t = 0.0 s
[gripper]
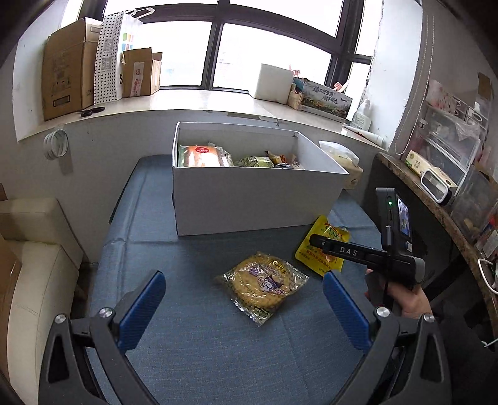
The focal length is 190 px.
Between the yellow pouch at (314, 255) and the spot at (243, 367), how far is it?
198 millimeters.
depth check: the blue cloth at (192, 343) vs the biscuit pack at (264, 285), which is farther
The biscuit pack.
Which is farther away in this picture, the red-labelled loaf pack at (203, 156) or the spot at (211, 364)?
The red-labelled loaf pack at (203, 156).
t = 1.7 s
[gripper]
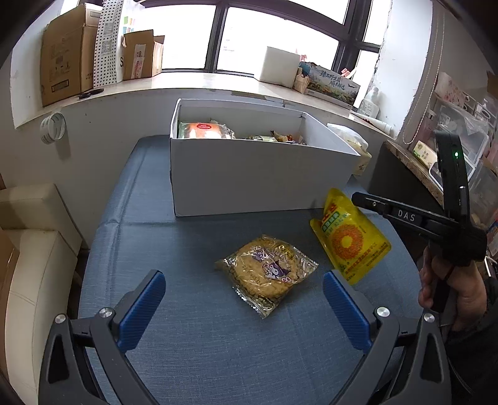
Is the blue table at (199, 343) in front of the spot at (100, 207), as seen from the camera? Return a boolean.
True
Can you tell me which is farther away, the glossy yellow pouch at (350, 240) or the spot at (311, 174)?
The spot at (311, 174).
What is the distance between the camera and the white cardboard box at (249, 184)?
252 millimeters.
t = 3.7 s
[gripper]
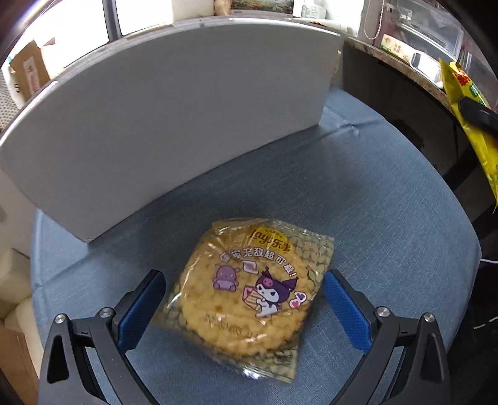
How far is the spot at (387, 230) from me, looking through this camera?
139 millimeters.
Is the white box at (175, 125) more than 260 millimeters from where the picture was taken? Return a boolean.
False
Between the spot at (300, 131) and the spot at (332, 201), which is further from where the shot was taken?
The spot at (300, 131).
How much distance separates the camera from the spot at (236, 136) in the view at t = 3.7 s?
151 millimeters.
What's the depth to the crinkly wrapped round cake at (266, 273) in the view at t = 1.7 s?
208 millimeters.
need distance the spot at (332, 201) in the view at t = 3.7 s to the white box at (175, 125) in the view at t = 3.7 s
136 millimeters.
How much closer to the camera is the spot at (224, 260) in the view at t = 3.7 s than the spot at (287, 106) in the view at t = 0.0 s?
641 millimeters.
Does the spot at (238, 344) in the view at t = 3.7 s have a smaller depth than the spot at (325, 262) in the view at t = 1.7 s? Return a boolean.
True
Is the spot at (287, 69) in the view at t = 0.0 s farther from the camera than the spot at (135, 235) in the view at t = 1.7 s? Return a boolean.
True
